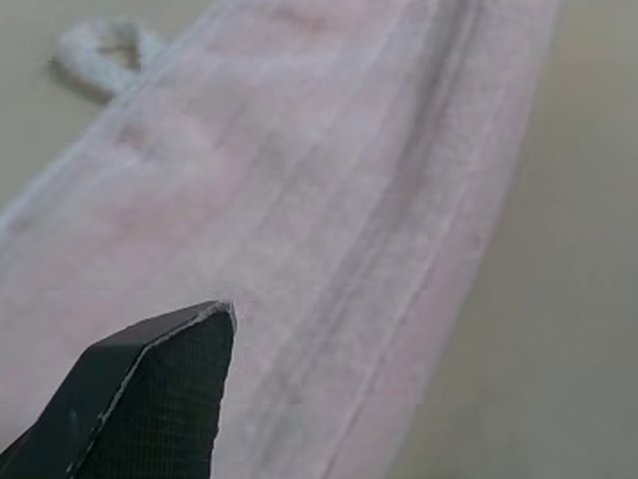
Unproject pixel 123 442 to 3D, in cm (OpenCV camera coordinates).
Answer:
(-1.8, 1.9, 6.8)

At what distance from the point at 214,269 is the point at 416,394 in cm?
5.4

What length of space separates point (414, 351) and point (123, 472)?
8.5cm

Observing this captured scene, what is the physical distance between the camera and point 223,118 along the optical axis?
194 mm

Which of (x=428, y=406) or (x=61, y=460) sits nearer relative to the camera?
(x=61, y=460)

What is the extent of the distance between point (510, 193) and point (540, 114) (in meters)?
0.031

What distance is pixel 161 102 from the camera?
0.197m

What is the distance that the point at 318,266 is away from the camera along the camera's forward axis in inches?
6.33

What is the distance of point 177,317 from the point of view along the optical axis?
92 mm

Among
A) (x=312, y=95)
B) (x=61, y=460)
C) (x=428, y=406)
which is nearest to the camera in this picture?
(x=61, y=460)

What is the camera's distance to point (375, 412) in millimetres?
137

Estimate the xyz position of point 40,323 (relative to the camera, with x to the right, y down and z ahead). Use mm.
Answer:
(-58, 18, 155)

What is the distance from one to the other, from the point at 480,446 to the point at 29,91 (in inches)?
6.22

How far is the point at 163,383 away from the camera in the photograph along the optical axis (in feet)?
0.255

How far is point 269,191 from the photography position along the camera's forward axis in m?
0.177

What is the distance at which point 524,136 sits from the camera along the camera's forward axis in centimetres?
18.1

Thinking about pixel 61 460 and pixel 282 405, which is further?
pixel 282 405

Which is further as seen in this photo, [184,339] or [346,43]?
[346,43]

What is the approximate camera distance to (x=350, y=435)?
0.135 m

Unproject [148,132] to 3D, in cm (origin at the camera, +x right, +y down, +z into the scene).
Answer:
(-4.3, -2.7, 18.9)

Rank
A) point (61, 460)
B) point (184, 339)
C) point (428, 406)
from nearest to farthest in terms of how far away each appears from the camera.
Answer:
point (61, 460)
point (184, 339)
point (428, 406)

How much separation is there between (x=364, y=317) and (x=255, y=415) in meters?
0.031

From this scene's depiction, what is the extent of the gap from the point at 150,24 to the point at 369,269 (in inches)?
4.63
